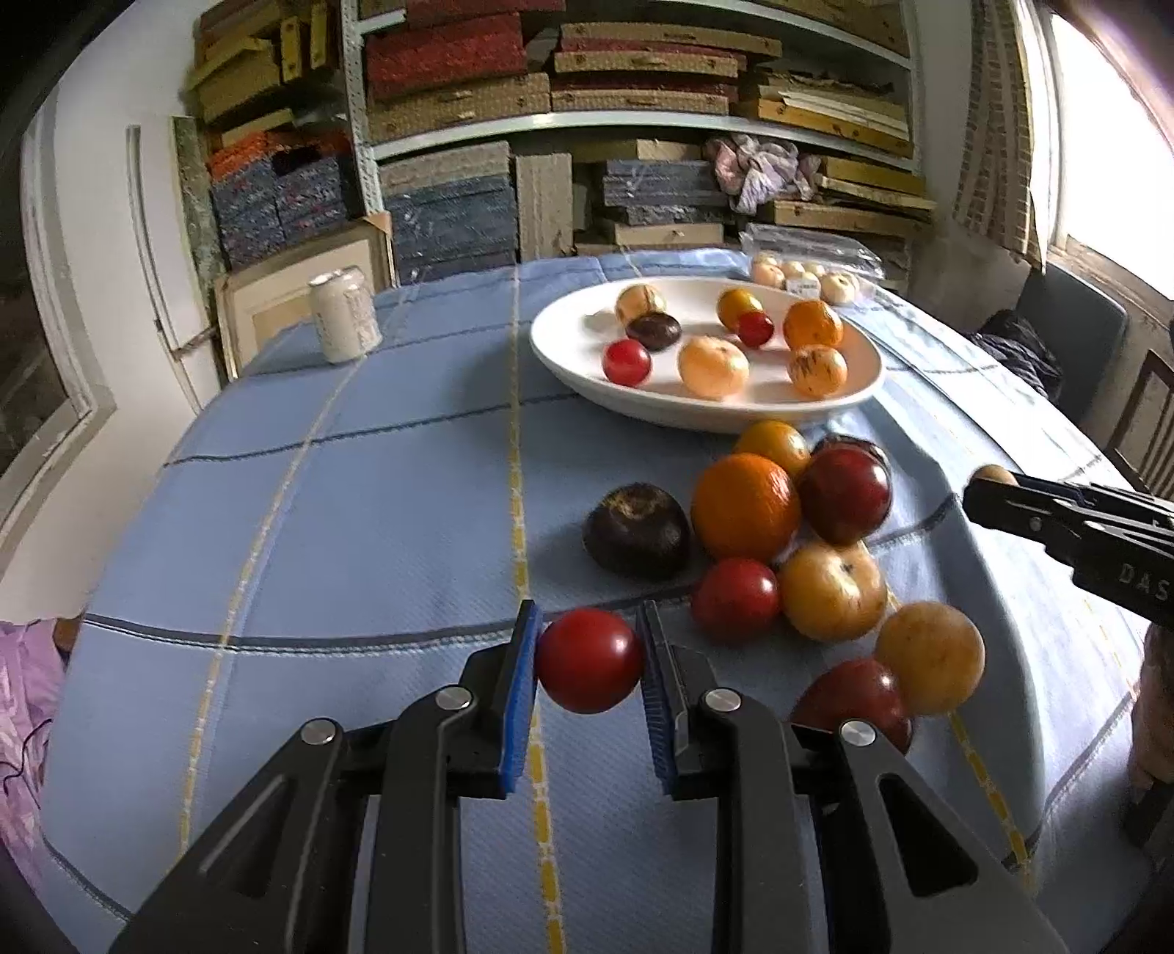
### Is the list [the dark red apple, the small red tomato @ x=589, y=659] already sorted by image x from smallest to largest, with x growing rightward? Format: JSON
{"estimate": "no"}

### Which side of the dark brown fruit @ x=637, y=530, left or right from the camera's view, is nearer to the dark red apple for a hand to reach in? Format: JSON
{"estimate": "right"}

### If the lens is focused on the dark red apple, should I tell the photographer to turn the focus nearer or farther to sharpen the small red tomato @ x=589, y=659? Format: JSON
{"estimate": "nearer"}

